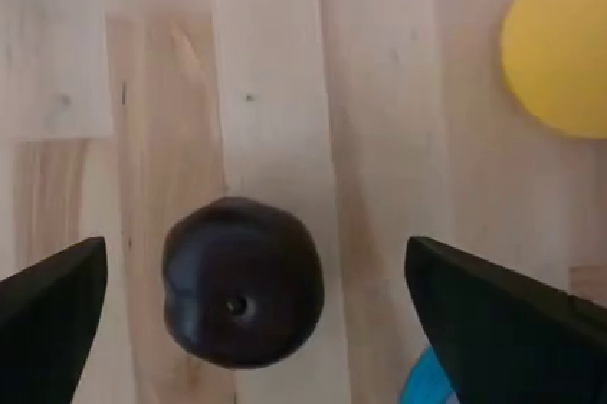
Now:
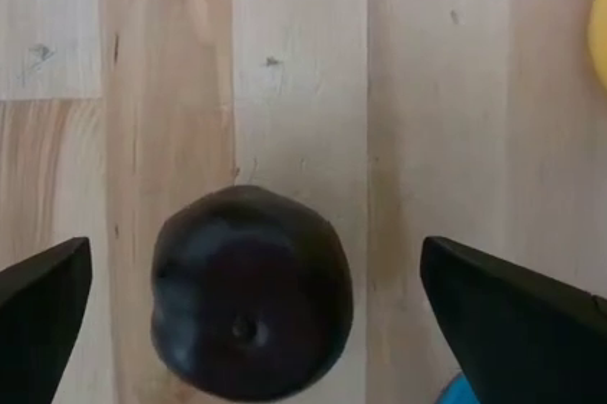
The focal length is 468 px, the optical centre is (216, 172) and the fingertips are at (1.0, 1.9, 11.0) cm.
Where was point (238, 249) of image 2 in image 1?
[230, 244]
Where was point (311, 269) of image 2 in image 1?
[289, 258]
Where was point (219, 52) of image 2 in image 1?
[207, 93]
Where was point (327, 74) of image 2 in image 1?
[294, 106]
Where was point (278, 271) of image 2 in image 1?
[260, 257]
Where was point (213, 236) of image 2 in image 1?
[209, 236]
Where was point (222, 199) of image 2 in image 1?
[216, 206]
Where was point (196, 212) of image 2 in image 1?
[194, 219]
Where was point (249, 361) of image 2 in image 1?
[242, 330]
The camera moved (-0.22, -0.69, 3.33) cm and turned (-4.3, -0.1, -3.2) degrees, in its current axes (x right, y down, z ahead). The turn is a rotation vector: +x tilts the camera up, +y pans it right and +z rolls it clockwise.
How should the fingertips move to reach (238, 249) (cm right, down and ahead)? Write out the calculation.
Same point in image 1: (230, 244)
Lens distortion: small
Without the rotation = (230, 244) rotated by (4.3, 0.1, 3.2) degrees = (228, 209)
Disparity in y = 209 - 249 = -40 px
Pixels from centre = 209 - 172 = 37 px
Depth = (focal length * move down - pixels from centre * move ahead) / disparity = (468 * (-0.69) - 37 * 3.33) / (-40) = (-322.92 - 123.21) / (-40) = -446.13 / (-40) = 11.2 cm
Right of the camera = (x - centre x) * depth / focal length = (238 - 216) * 11.2 / 468 = 0.5 cm
Down from the camera = (y - centre y) * depth / focal length = (249 - 172) * 11.2 / 468 = 1.8 cm
From the fingertips = (right, down, depth) - fingertips = (0.5, 1.8, 11.2) - (1.0, 1.9, 11.0) = (-0.5, -0.1, 0.2) cm
Would closing now pinch that exact spot? yes
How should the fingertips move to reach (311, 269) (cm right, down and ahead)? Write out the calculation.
Same point in image 1: (289, 258)
Lens distortion: small
Without the rotation = (289, 258) rotated by (4.3, 0.1, 3.2) degrees = (285, 226)
Disparity in y = 226 - 269 = -43 px
Pixels from centre = 226 - 172 = 54 px
Depth = (focal length * move down - pixels from centre * move ahead) / disparity = (468 * (-0.69) - 54 * 3.33) / (-43) = (-322.92 - 179.82) / (-43) = -502.74 / (-43) = 11.7 cm
Right of the camera = (x - centre x) * depth / focal length = (311 - 216) * 11.7 / 468 = 2.4 cm
Down from the camera = (y - centre y) * depth / focal length = (269 - 172) * 11.7 / 468 = 2.4 cm
From the fingertips = (right, down, depth) - fingertips = (2.4, 2.4, 11.7) - (1.0, 1.9, 11.0) = (1.4, 0.5, 0.7) cm
Would closing now pinch that exact spot? maybe
